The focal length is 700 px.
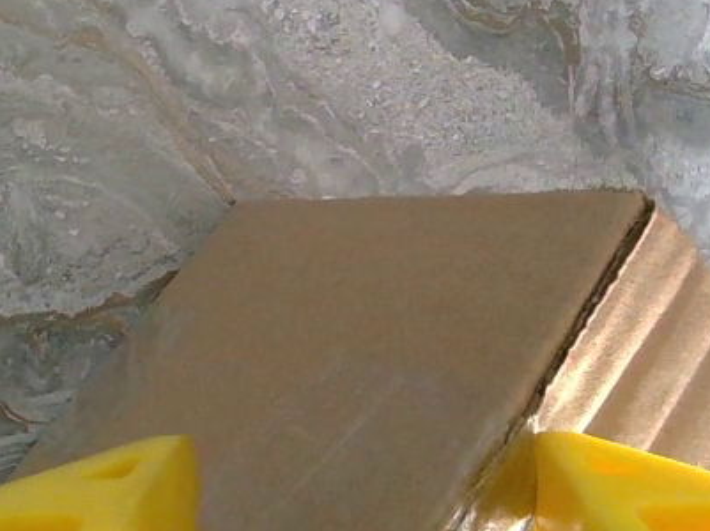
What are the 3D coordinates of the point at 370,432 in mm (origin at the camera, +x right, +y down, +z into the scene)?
(2, 26, 111)

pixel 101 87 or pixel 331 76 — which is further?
pixel 331 76

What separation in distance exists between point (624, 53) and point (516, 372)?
0.279 meters

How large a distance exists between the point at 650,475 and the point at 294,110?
7.61 inches

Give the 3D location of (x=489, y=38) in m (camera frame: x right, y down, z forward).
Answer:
(0.057, -0.096, 0.287)

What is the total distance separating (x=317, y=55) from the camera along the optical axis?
0.813ft

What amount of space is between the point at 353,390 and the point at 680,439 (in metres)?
0.053

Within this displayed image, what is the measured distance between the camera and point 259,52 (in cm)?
23.6

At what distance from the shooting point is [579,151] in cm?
31.9

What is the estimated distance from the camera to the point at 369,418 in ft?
0.373

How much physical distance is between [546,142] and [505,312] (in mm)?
217

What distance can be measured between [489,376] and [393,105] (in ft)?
0.596

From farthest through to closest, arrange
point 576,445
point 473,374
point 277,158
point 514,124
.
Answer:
point 514,124, point 277,158, point 473,374, point 576,445

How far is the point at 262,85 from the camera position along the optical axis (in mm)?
238

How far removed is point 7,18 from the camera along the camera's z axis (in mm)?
196

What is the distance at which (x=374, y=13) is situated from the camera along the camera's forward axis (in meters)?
0.258

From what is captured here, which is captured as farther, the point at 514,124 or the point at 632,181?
the point at 632,181

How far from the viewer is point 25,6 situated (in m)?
0.198

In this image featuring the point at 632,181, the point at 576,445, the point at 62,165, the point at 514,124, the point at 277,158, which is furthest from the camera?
the point at 632,181

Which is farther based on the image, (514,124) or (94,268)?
(514,124)

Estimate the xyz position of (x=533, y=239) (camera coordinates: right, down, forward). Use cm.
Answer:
(3.0, -0.4, 11.7)

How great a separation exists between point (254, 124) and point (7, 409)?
118 mm

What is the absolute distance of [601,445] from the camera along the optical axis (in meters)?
0.084
